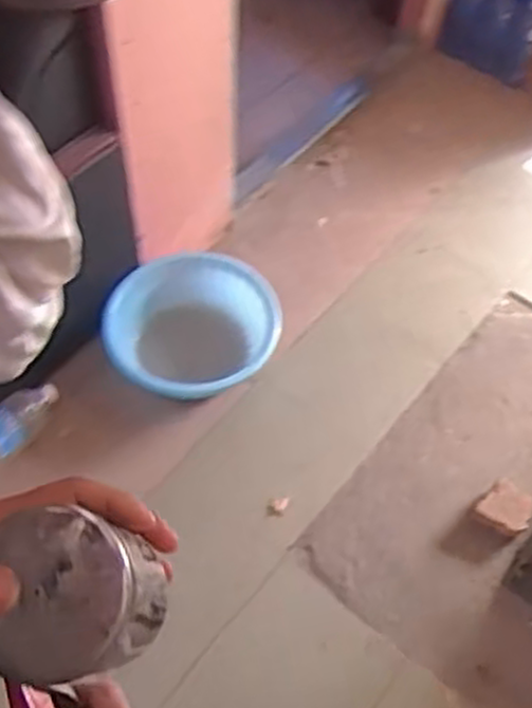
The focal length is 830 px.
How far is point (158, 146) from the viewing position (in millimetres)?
1693

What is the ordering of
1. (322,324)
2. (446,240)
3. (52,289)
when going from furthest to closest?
(446,240) > (322,324) > (52,289)

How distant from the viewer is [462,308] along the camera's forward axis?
201.6cm

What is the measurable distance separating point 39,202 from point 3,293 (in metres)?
0.174

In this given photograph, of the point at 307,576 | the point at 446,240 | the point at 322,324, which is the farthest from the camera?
the point at 446,240

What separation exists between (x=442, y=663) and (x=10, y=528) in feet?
4.504

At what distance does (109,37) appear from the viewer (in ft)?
4.607

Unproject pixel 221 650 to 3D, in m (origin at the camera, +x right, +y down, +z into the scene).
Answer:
(-0.085, 0.570, 1.585)

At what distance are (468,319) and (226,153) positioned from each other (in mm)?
695

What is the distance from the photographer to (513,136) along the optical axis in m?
2.336

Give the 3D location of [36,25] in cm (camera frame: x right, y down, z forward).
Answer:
(-37.5, -53.7, 137.1)

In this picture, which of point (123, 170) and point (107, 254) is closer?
point (123, 170)

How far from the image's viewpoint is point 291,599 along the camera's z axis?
1.628 metres

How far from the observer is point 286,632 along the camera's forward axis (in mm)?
1597

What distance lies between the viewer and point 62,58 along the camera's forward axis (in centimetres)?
142.0

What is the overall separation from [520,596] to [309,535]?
0.431 metres

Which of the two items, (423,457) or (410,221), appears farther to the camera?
(410,221)

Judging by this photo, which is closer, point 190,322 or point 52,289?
point 52,289

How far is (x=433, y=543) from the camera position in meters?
1.685

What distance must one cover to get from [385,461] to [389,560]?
0.217 m

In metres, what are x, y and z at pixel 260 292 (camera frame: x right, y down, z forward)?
(-0.012, -0.141, 1.908)

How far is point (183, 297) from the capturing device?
1893 mm

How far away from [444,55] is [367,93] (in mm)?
303
